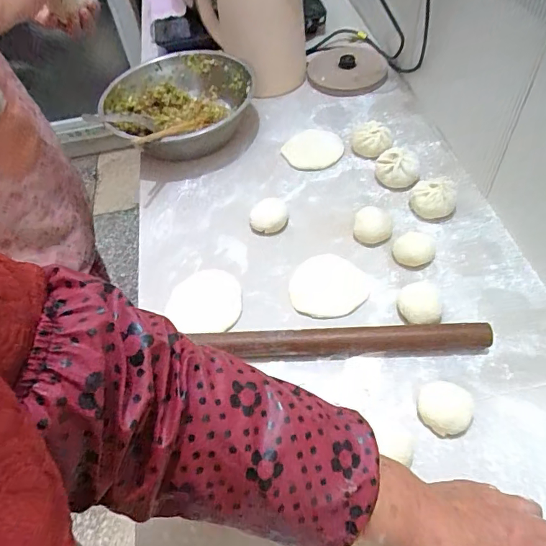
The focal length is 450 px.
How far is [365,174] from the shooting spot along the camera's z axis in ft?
2.326

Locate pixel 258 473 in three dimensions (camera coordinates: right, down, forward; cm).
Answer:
(-0.9, 12.1, 27.0)

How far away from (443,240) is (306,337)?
10.00 inches

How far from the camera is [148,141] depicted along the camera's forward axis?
715 millimetres

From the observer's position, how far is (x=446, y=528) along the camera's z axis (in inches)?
12.22

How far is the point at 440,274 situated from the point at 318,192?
230 mm

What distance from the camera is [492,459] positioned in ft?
1.463

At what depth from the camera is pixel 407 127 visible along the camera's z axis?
0.783m

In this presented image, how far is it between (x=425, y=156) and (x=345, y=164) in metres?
0.133

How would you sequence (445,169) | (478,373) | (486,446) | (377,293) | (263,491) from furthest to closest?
(445,169) > (377,293) > (478,373) > (486,446) > (263,491)

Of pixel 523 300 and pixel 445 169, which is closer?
pixel 523 300

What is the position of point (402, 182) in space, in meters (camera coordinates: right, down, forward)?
(0.197, -0.137, 0.675)

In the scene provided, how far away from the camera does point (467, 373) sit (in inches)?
19.81

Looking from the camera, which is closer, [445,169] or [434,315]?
[434,315]

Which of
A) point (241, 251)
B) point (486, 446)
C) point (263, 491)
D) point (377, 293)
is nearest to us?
point (263, 491)

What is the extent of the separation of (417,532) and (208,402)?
0.172 m

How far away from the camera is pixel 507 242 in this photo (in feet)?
1.987

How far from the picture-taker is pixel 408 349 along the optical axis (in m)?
0.515

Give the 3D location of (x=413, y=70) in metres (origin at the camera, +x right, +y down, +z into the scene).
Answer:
(0.266, -0.384, 0.844)

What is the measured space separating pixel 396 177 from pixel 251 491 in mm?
528

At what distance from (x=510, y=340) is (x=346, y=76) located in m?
0.593

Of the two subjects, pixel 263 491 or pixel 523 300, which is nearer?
pixel 263 491

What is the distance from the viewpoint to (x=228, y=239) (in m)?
0.655
